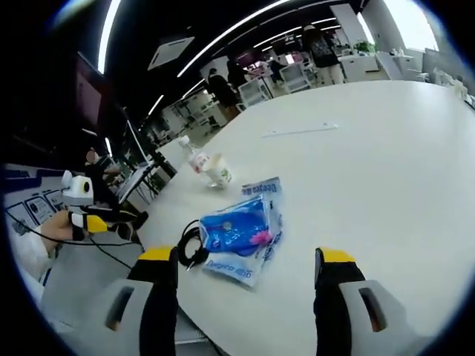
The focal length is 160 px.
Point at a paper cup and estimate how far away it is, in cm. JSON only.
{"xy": [215, 167], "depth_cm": 39.6}
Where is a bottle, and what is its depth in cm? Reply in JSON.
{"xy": [197, 157], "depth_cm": 42.7}
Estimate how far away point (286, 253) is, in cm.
21.8
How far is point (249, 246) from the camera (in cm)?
24.2
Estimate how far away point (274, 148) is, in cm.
47.3
